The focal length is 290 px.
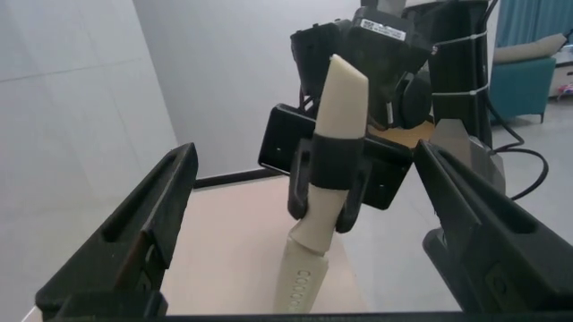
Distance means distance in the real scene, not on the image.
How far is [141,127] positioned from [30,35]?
20.61 inches

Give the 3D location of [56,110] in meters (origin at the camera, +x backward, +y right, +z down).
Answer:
(-0.701, -0.559, -0.139)

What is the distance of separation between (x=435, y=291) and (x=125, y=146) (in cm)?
148.5

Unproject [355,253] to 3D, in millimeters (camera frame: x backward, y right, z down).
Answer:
(-1658, 398, 493)

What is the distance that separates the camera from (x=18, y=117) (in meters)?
0.593

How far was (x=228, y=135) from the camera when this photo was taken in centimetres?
218.5

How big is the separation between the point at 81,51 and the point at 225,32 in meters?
1.254

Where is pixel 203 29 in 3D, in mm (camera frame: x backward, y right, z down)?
(-1860, -528, -889)

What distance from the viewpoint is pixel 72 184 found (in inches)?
28.61

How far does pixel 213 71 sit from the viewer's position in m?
2.024

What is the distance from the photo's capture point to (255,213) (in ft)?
2.574

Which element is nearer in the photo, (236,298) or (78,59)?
(236,298)

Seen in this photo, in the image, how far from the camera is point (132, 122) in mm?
1075

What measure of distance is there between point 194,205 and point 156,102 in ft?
2.290

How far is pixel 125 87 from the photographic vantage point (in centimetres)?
106.3

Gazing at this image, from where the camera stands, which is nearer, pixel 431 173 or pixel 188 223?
pixel 431 173

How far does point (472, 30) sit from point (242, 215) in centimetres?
62.7

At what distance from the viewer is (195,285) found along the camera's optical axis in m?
0.561

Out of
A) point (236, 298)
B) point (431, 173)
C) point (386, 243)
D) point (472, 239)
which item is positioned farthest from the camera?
point (386, 243)

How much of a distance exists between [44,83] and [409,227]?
1868 millimetres

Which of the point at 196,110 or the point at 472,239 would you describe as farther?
the point at 196,110

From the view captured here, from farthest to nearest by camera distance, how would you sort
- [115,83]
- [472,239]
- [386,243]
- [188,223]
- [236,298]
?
[386,243] → [115,83] → [188,223] → [236,298] → [472,239]

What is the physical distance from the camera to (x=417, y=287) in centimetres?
141.6
